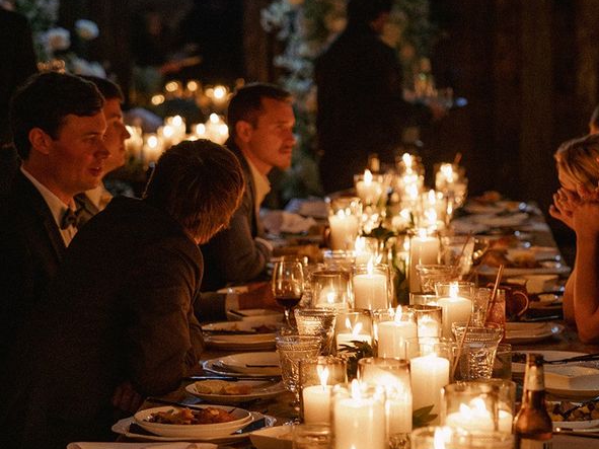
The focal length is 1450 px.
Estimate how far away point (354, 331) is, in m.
3.232
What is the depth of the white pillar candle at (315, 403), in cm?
262.7
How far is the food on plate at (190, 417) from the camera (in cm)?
297.9
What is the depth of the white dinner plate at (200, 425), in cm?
289.8
